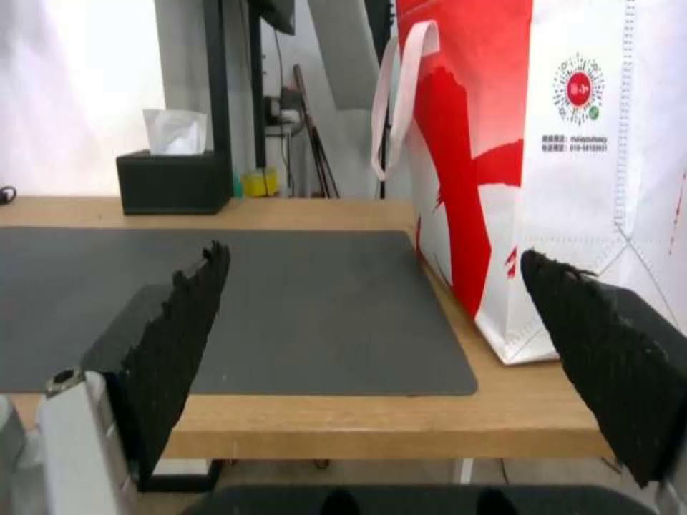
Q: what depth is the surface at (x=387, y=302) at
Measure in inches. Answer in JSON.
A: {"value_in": 17.5}
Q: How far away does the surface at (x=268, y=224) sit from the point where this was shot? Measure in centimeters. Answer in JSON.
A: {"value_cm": 70.2}
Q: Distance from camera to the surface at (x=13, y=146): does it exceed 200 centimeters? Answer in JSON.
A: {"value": false}
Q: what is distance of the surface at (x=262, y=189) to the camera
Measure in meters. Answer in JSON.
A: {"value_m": 1.119}
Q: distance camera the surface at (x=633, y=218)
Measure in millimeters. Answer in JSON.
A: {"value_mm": 309}
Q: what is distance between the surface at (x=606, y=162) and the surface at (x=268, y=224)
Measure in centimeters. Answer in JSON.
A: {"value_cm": 55.5}
